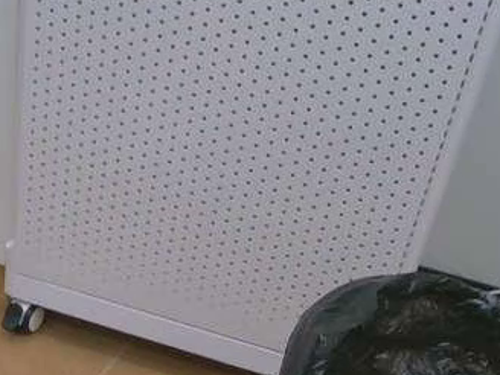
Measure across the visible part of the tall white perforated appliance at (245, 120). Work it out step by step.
Real size ≈ 52.2 cm
Edge pixels: (22, 110), (460, 131)
Size in the image = √((460 − 22)² + (131 − 110)²) = 439 px
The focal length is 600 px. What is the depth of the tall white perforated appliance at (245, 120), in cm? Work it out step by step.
Depth = focal length × real size / size in the image = 600 × 52.2 / 439 = 71.3 cm
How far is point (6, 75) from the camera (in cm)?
77.2
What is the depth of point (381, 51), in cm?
62.8
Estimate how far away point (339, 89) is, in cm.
65.2
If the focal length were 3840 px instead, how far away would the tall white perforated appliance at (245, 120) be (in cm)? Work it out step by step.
Depth = focal length × real size / size in the image = 3840 × 52.2 / 439 = 456.6 cm
